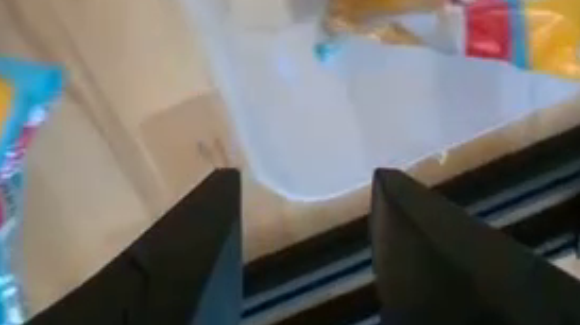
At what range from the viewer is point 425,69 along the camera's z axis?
308mm

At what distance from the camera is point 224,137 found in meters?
0.300

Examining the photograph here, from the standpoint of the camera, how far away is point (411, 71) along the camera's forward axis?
307mm

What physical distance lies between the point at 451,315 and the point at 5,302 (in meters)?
0.215

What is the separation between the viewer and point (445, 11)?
8.55 inches

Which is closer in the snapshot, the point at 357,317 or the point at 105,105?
the point at 105,105

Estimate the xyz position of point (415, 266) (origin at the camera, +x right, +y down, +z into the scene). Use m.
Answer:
(0.015, 0.012, 0.086)

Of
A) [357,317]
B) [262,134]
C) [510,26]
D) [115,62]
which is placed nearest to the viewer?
[510,26]

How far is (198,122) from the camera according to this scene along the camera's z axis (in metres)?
0.291

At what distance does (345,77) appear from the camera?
0.977 feet

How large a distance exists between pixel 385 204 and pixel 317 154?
0.226 m

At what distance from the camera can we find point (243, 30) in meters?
0.268

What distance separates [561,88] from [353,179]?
0.361 feet

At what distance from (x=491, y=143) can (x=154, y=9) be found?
7.35 inches

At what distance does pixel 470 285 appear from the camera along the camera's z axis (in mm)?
72

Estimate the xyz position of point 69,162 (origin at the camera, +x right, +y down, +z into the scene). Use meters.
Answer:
(-0.092, 0.000, 0.284)

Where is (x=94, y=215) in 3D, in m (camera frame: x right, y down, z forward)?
(-0.087, 0.023, 0.306)

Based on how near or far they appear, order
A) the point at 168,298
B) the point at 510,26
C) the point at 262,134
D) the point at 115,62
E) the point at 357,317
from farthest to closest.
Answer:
the point at 357,317, the point at 262,134, the point at 115,62, the point at 510,26, the point at 168,298

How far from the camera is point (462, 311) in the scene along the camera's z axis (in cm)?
7.4

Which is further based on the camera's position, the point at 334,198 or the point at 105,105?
the point at 334,198

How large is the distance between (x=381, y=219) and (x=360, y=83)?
20.8 cm

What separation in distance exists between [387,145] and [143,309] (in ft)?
0.906
